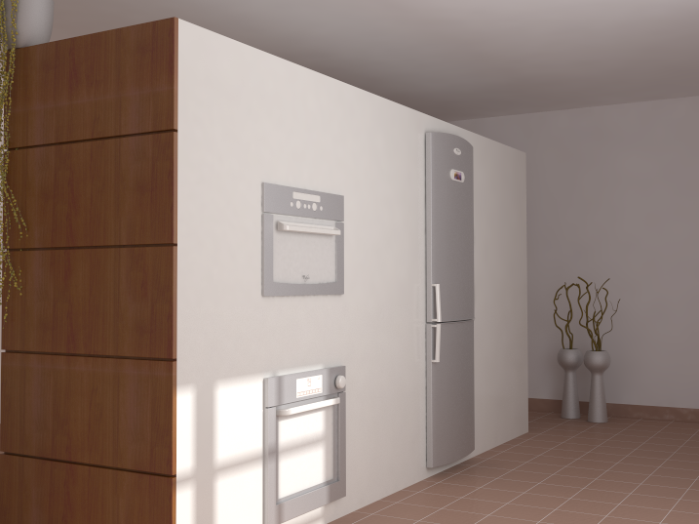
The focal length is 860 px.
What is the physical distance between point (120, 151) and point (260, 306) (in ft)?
2.64

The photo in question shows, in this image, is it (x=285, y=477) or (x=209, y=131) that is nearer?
(x=209, y=131)

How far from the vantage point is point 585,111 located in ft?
23.1

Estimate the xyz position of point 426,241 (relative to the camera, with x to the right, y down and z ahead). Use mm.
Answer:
(424, -113, 4742)

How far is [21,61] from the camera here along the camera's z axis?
345 centimetres

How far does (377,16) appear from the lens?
182 inches

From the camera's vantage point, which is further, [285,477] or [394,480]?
[394,480]

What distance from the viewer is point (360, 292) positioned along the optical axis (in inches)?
163

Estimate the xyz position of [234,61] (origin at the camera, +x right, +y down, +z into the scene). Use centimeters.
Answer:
(-44, -77, 333)

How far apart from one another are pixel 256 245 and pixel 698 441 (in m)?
3.76

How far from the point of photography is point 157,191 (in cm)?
307

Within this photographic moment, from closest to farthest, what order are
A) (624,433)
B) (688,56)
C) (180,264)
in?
1. (180,264)
2. (688,56)
3. (624,433)

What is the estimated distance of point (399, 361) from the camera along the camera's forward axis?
14.6 ft

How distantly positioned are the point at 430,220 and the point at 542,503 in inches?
62.5

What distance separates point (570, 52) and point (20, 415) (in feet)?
12.5

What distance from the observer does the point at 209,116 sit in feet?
10.5

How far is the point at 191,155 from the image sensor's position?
123 inches

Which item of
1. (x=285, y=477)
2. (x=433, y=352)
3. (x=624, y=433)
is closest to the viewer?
(x=285, y=477)

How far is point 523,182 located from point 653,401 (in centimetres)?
209

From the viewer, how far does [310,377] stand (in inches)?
146

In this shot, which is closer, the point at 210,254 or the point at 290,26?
the point at 210,254

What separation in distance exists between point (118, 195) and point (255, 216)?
543mm

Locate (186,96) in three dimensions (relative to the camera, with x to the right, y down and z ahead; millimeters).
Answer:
(-580, -591, 3092)
